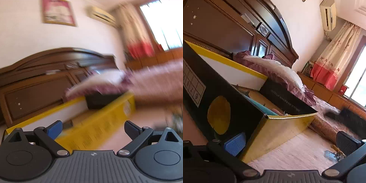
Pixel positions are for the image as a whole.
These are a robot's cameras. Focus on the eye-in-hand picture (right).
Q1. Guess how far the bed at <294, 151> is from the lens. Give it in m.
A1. Approximately 0.32 metres.

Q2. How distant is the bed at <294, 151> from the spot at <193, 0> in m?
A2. Approximately 0.85 metres.

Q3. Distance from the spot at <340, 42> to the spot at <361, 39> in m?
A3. Approximately 0.63 metres.

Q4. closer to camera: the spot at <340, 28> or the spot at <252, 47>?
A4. The spot at <252, 47>.

